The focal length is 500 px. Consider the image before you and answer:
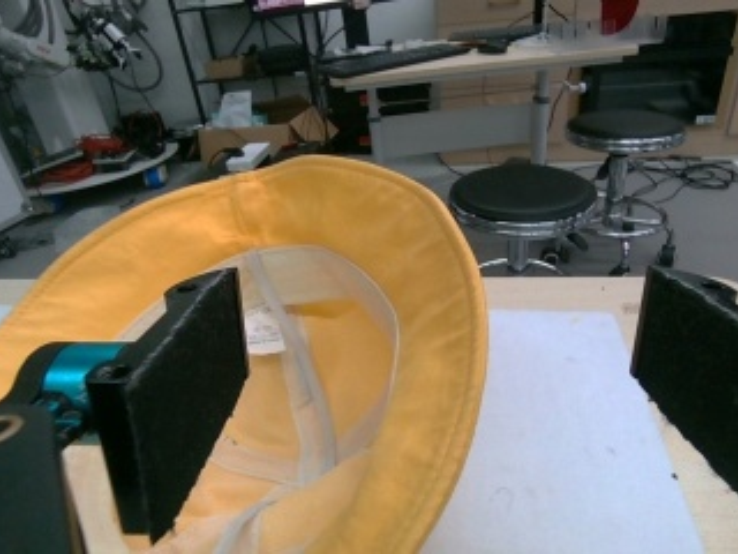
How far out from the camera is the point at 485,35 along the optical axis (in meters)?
1.59

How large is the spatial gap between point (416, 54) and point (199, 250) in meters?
1.33

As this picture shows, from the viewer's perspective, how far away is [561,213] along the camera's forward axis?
998 mm

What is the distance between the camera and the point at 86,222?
2.40 metres

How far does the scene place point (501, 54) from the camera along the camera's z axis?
1.36 m

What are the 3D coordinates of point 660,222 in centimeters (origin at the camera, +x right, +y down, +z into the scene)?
(94.8, -17.6, 158.6)

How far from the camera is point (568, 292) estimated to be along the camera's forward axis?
37.8cm

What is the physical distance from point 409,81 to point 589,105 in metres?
1.33

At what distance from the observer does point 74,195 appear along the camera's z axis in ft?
9.06

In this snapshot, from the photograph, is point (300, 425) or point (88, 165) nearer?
point (300, 425)

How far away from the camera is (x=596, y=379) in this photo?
270 mm

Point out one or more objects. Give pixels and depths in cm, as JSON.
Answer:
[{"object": "hat", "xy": [360, 231], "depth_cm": 22.2}]

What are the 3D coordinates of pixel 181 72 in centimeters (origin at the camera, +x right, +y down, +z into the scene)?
(-115.7, -126.0, 312.1)

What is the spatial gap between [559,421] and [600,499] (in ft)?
0.15

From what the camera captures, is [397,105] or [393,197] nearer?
[393,197]

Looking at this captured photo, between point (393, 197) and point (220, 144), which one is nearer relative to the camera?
point (393, 197)

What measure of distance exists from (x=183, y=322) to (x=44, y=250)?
2.48 metres

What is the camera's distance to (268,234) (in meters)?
0.26
